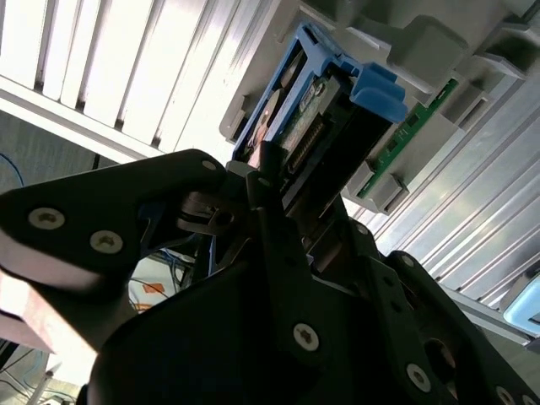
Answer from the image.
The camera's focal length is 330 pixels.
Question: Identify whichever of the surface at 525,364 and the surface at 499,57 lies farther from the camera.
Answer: The surface at 525,364 sits farther back.

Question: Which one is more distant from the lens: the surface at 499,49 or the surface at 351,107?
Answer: The farther one is the surface at 499,49.

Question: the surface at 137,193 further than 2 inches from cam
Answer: yep

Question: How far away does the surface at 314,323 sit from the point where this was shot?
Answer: 2.8 inches or so.

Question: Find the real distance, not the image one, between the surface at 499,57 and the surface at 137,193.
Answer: Somewhere around 11.8 inches.

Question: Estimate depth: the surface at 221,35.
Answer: Approximately 11.6 inches.

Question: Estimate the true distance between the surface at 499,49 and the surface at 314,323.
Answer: I get 12.3 inches.

